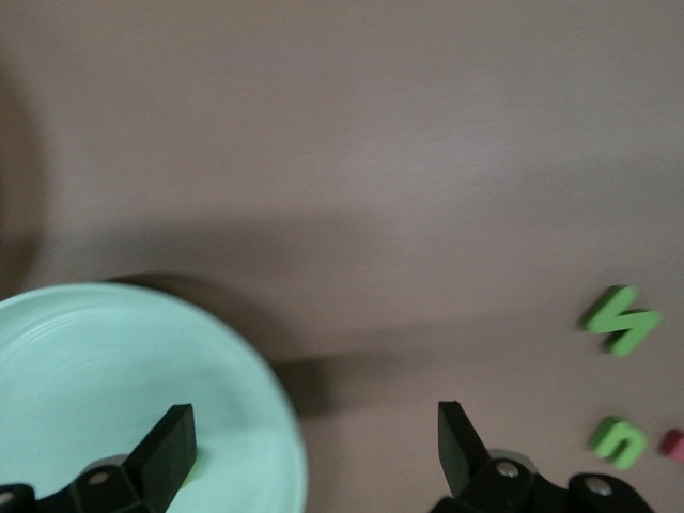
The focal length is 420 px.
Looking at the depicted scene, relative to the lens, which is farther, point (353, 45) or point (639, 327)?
point (639, 327)

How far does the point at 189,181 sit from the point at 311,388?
0.424 ft

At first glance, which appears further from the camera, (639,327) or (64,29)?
(639,327)

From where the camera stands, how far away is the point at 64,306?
20.2 cm

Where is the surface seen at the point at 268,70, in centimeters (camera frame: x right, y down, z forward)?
(-3.8, -9.5, 20.7)

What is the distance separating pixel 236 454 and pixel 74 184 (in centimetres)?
16.6

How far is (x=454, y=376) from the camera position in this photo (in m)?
0.234

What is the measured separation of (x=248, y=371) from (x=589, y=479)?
0.160m

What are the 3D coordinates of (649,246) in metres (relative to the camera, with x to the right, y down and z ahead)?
(0.171, -0.007, 0.230)

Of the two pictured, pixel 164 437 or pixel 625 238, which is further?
pixel 625 238

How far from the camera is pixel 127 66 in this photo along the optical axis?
8.01 inches

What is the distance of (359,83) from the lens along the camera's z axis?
210 millimetres

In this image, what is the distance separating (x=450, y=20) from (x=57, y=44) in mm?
195

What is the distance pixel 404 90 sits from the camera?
0.212 metres

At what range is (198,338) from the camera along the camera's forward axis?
0.213 meters

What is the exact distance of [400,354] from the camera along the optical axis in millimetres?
230

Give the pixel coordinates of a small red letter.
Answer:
[674, 447]

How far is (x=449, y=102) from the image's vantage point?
21.4 centimetres
